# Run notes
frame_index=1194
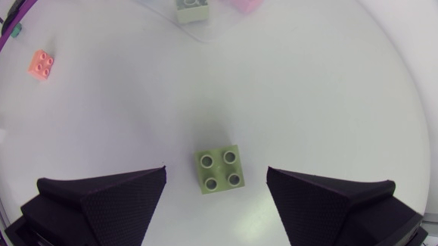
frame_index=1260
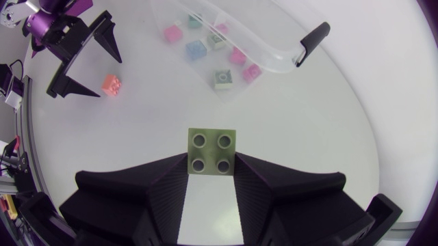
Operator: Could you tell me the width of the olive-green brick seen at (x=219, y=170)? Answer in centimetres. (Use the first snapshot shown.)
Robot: 3.1 cm
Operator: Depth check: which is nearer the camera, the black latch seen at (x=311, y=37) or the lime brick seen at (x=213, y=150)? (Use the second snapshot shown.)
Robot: The lime brick
